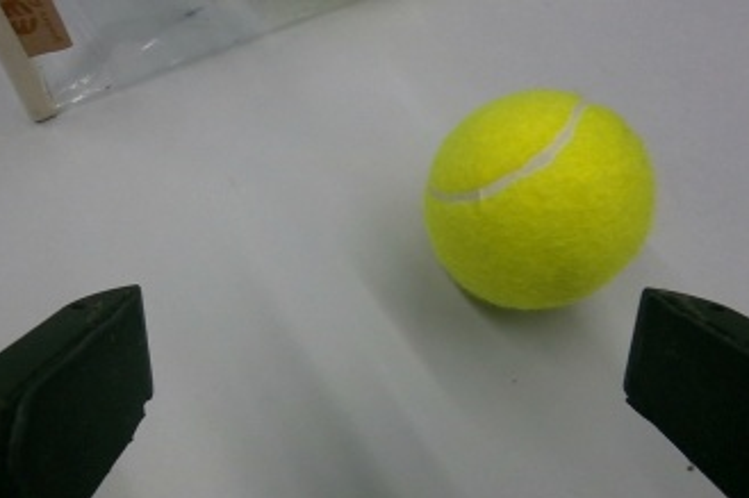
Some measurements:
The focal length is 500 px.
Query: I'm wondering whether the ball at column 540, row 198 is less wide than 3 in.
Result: Yes.
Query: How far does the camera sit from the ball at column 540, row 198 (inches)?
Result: 4.9 in from the camera.
